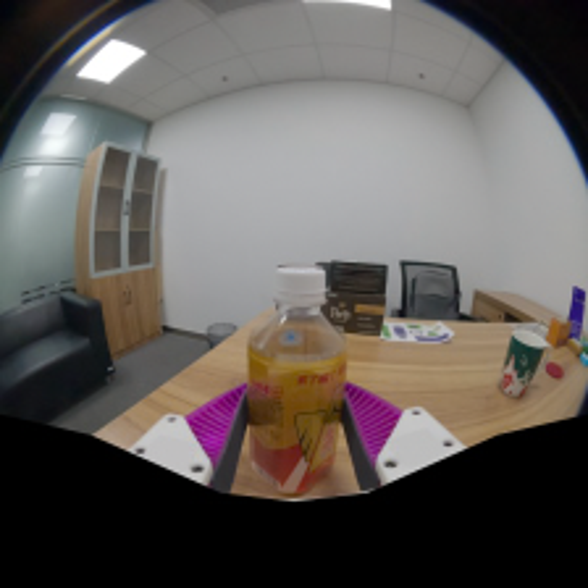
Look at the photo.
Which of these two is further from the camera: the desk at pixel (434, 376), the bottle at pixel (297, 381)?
desk

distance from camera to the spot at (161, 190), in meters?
1.84

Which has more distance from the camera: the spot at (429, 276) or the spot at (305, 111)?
spot at (305, 111)

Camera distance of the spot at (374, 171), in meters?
1.48

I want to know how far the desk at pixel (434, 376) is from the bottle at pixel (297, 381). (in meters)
0.33

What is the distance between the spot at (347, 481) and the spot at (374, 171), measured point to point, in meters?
1.80

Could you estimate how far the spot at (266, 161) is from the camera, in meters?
1.62

